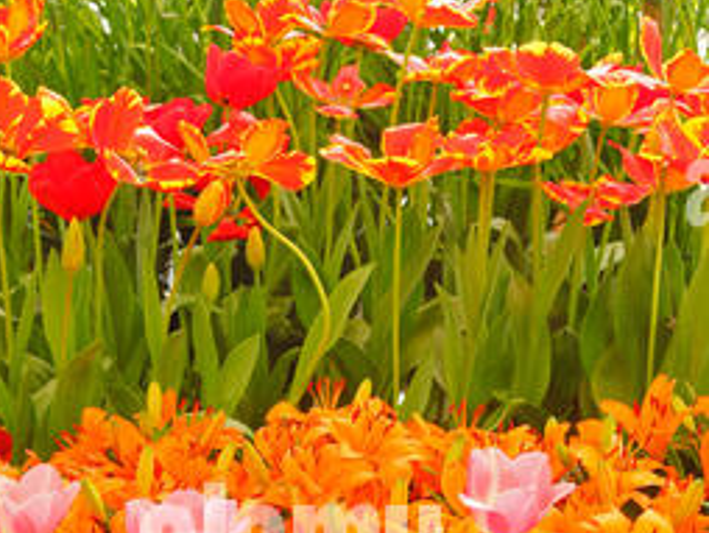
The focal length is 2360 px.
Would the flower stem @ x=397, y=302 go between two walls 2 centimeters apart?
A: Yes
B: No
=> A: Yes
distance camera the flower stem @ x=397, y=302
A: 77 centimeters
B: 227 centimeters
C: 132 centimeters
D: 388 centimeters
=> B: 227 centimeters
